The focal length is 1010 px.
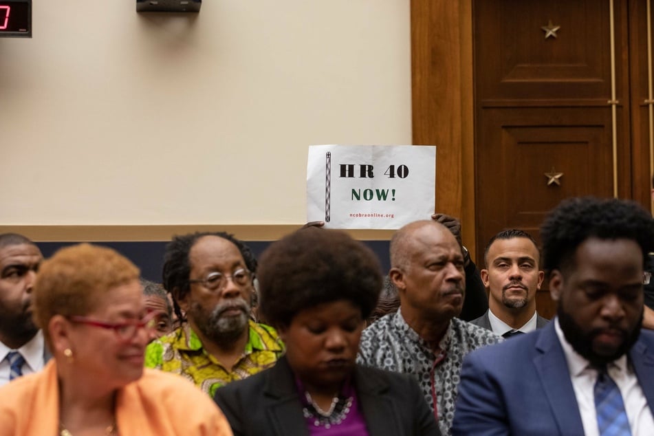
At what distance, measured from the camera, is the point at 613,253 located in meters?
2.98

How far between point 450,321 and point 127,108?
312 cm

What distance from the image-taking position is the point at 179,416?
2.75 m

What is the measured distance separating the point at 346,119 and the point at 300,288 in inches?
139

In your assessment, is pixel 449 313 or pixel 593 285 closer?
pixel 593 285

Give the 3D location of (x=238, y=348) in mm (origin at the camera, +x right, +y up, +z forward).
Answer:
(-350, -519, 4020)

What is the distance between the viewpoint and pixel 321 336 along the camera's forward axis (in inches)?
117

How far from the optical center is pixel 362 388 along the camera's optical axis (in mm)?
3082

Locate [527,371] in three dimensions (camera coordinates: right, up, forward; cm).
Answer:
(61, -47, 308)

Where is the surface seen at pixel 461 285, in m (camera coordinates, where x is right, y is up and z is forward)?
(0.53, -0.27, 3.96)

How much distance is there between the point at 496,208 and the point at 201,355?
3155 millimetres

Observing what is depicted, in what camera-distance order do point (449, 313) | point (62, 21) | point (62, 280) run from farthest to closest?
point (62, 21) → point (449, 313) → point (62, 280)

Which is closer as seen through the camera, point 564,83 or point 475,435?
point 475,435

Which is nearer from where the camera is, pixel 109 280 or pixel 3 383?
pixel 109 280

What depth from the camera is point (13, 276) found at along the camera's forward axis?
4.12 m

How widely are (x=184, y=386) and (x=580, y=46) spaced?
4611 millimetres

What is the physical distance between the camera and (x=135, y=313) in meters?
2.72

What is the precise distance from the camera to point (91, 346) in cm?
268

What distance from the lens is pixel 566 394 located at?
2.99 m

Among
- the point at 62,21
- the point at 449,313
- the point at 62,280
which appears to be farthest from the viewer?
the point at 62,21

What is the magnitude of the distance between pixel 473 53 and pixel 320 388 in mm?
3965

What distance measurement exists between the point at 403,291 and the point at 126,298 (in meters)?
1.56

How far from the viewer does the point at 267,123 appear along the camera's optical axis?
6402mm
